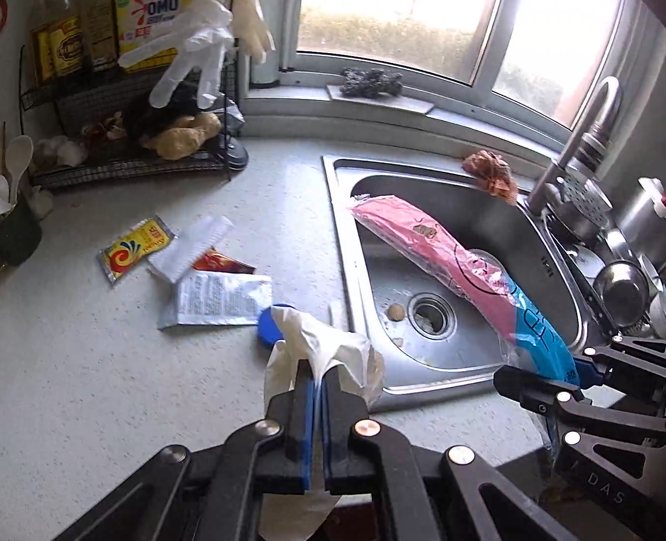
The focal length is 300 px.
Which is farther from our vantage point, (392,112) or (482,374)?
(392,112)

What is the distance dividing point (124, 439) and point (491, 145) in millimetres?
777

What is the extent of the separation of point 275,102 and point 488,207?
452 millimetres

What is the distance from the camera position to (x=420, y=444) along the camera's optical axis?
0.757 feet

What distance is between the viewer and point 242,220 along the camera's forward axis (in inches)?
14.15

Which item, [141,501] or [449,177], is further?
[449,177]

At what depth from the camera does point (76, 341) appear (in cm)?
22.5

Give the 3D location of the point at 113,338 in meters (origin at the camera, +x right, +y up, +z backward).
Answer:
(-0.221, -0.066, -0.238)

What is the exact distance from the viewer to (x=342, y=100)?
1.497 feet

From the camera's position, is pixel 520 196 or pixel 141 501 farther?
pixel 520 196

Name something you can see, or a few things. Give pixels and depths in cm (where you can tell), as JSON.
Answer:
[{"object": "wire rack", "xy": [128, 154]}, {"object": "tabletop", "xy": [63, 352], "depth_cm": 21.3}, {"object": "sink", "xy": [475, 225], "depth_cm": 58.5}, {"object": "crumpled white glove", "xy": [325, 347], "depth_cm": 11.0}, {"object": "yellow sachet", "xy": [135, 249], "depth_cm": 30.1}]

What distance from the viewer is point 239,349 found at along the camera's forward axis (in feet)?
0.855

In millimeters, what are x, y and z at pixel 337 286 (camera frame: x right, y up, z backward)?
(5, -17, -322)

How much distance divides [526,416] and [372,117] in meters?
0.522

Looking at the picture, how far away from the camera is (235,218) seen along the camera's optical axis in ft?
1.180

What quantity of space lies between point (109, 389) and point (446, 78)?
78.5 centimetres

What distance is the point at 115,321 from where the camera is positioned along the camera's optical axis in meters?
0.249

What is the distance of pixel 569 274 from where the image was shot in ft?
1.384
